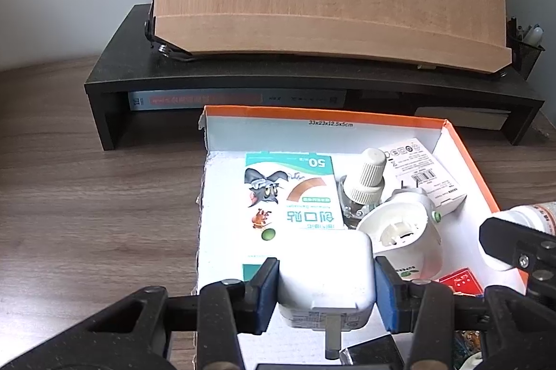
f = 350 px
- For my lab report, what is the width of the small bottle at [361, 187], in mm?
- ~28 mm
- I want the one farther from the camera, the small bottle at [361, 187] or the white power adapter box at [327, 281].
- the small bottle
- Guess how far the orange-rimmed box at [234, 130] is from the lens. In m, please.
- ~0.294 m
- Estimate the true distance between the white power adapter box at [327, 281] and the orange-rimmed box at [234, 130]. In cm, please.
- ~19.7 cm
